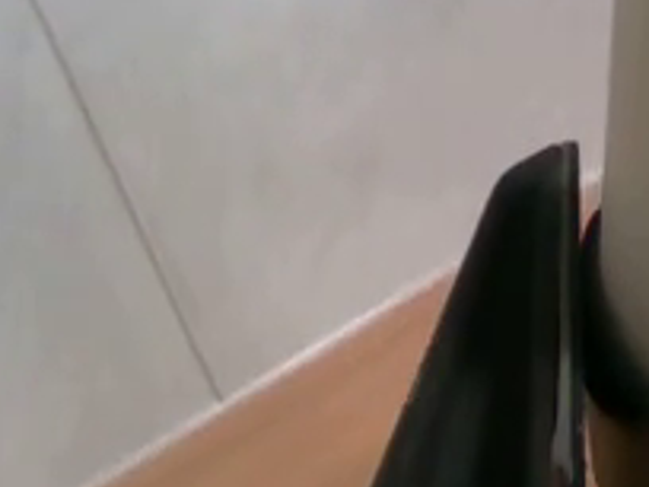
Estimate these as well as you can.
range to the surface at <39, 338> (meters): 0.64
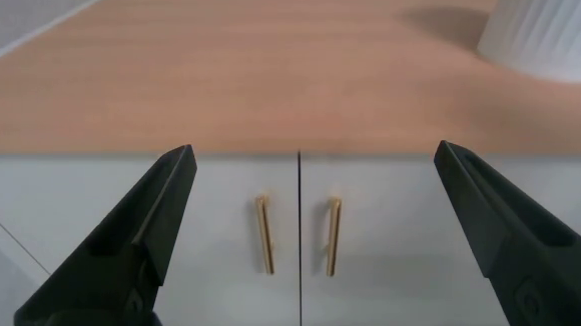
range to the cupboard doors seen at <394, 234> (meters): 0.42
